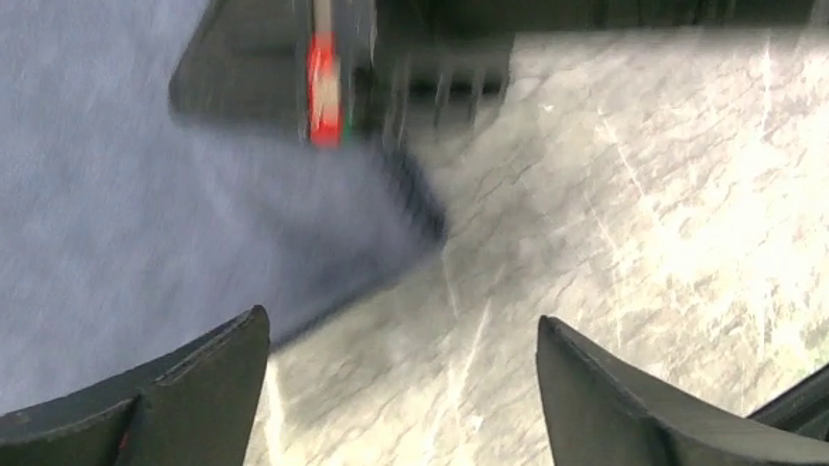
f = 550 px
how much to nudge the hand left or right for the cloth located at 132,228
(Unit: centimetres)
left: 10.0 cm
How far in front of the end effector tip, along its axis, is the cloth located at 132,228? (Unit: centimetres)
~5.2 cm
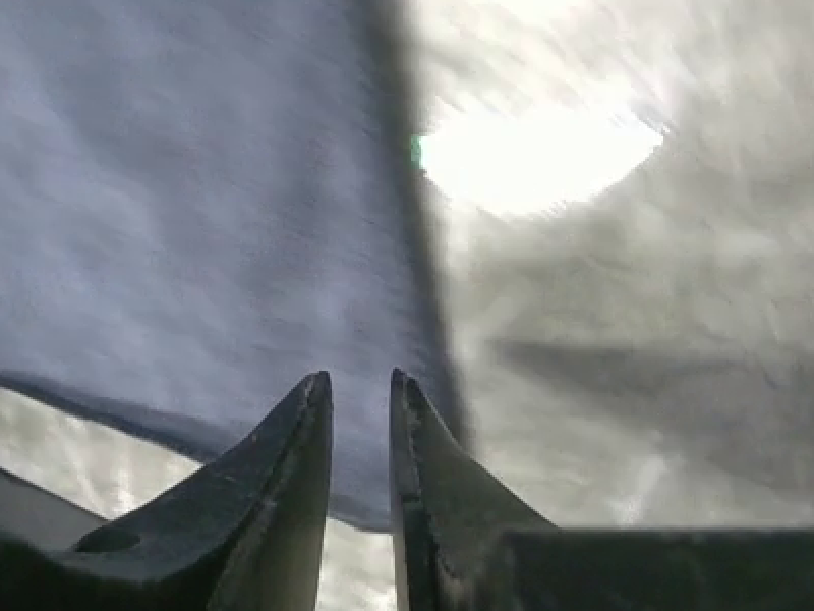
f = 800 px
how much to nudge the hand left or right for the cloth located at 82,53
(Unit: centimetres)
left: 7.2 cm
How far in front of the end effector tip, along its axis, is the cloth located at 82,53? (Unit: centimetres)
~9.3 cm
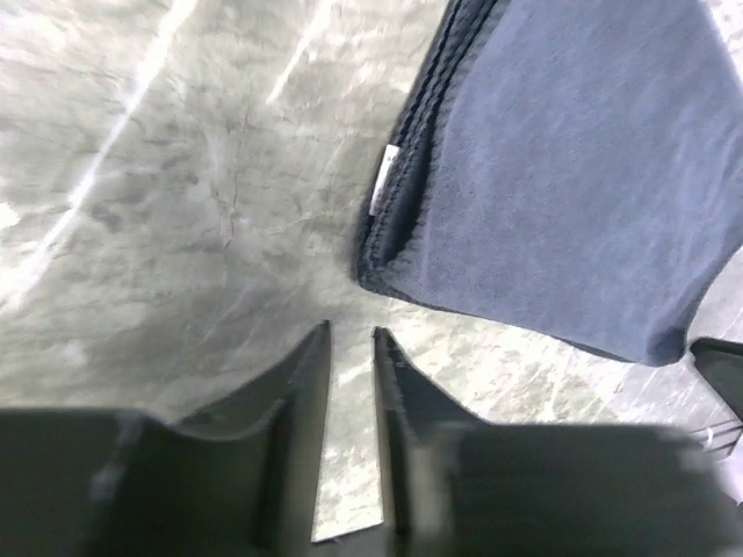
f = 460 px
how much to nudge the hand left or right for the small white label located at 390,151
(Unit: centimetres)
right: 1.2 cm
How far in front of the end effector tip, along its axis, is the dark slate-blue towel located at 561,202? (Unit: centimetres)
~7.9 cm
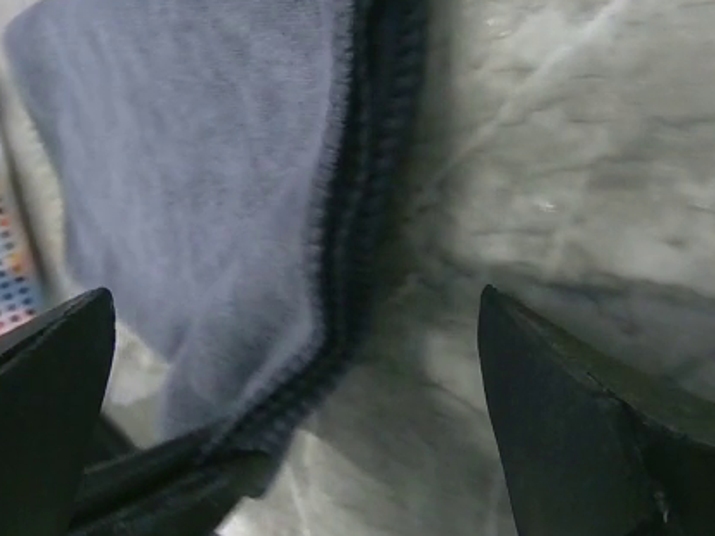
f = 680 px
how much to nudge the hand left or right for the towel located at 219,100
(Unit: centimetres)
left: 2.5 cm
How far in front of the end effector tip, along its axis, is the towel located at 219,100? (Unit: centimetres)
~7.9 cm
